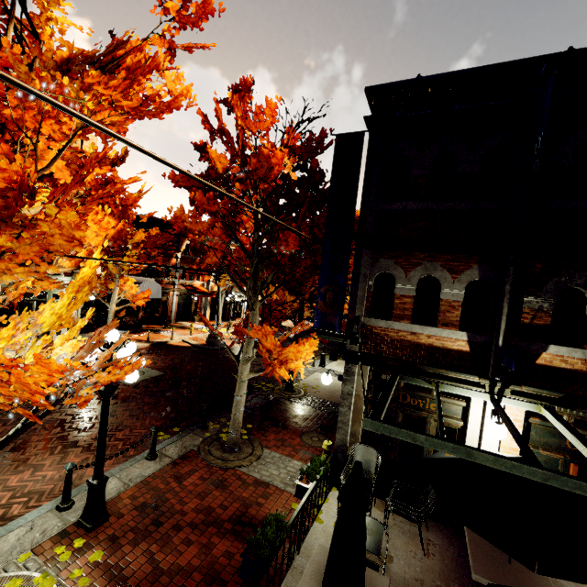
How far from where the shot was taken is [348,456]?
696 centimetres

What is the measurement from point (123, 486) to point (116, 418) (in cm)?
378

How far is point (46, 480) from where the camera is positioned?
6699 mm

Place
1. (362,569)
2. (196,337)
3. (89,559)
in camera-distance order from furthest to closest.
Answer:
(196,337)
(89,559)
(362,569)

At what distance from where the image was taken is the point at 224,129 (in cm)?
839

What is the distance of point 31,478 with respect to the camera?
6.70 m

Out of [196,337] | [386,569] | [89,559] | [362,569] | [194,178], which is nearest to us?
[194,178]

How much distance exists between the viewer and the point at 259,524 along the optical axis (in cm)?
602

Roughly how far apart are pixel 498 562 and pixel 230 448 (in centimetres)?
624

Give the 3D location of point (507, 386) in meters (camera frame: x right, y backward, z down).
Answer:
(4.17, -5.71, 1.81)

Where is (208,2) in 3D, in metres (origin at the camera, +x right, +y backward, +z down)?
(-1.34, -4.63, -4.59)

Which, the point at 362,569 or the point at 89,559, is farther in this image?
the point at 89,559

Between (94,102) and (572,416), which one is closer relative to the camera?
(94,102)

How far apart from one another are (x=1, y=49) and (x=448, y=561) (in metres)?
10.4

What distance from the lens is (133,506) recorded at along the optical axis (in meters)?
6.09

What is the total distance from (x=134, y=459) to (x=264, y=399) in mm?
5673

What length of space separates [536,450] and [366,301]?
4474 millimetres

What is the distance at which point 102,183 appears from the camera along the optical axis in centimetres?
548

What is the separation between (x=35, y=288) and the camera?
45.9 feet

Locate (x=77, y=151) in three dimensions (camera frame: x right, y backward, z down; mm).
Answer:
(-3654, -4965, -2397)

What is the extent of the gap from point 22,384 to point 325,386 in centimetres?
1353

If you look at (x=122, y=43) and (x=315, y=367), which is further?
(x=315, y=367)

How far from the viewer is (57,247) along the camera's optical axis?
10.7 feet
